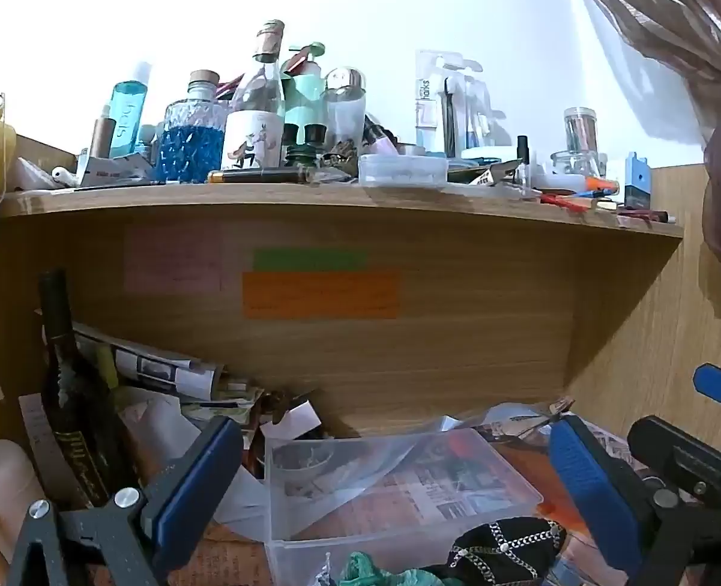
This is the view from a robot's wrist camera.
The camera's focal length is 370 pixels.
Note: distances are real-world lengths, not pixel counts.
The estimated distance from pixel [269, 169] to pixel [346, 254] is twenty-four centimetres.
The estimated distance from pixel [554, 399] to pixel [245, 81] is sixty-six centimetres.
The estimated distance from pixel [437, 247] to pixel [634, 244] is twenty-nine centimetres.
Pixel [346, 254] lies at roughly forty-nine centimetres from the camera.
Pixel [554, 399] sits fifty-eight centimetres from the camera.
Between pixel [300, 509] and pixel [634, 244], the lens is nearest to pixel [300, 509].
